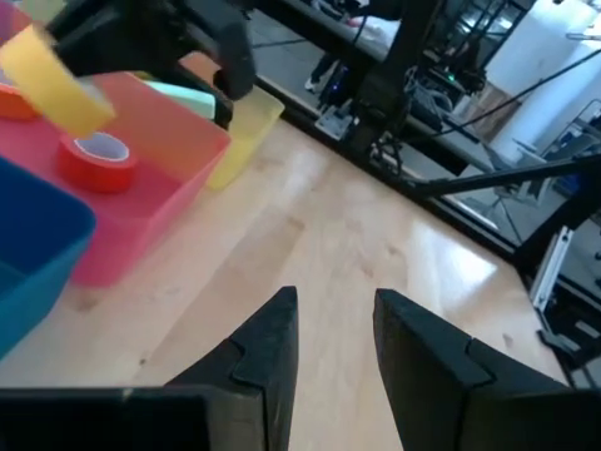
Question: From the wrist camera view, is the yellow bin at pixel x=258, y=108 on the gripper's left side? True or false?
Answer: true

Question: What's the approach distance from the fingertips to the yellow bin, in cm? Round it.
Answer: 44 cm

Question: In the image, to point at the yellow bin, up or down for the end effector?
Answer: up

